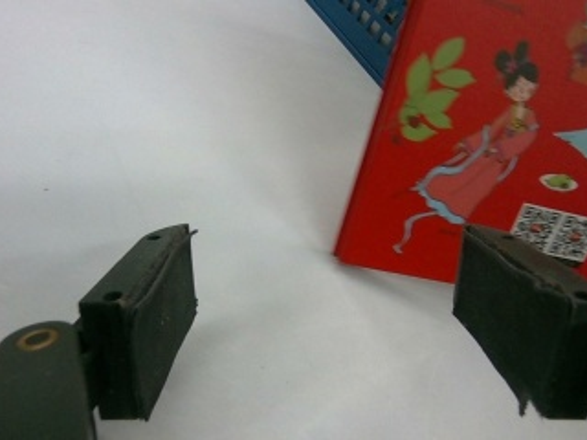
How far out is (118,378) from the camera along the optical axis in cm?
6.3

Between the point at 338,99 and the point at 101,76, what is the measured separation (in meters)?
0.167

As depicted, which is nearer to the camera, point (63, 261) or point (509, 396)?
point (63, 261)

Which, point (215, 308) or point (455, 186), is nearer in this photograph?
point (215, 308)

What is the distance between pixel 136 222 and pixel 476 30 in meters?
0.141

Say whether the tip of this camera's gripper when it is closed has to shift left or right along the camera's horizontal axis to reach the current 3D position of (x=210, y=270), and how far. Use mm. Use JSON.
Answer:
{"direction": "left", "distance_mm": 40}

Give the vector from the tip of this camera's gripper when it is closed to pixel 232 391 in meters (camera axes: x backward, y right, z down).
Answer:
(-0.007, -0.028, 0.045)

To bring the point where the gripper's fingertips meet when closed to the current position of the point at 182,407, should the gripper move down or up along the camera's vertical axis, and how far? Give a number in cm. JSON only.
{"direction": "down", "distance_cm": 4.5}

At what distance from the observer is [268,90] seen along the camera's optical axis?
0.820ft

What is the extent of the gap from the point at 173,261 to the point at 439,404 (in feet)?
0.434

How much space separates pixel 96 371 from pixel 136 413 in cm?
1.0

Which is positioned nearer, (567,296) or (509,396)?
(567,296)

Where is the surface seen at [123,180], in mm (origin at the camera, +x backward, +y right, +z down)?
(-149, -64, -15)

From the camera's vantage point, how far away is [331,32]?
0.385 meters

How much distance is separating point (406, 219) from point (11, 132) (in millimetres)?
155

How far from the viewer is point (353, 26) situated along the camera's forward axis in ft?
1.237

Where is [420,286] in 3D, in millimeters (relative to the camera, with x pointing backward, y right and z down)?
(-203, 65, 34)

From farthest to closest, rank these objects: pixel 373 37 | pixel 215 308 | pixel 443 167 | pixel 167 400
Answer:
1. pixel 373 37
2. pixel 443 167
3. pixel 215 308
4. pixel 167 400

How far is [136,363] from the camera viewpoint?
0.063 m

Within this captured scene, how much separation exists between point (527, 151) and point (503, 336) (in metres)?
0.110

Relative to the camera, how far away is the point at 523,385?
0.073 meters

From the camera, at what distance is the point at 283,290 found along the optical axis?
0.156 metres

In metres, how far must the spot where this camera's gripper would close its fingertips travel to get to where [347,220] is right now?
0.064

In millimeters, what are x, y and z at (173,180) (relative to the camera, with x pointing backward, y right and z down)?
(-162, -49, -16)

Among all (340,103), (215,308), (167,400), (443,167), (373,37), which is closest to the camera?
(167,400)

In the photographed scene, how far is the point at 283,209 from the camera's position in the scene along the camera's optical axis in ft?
0.608

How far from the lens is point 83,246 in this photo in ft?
0.413
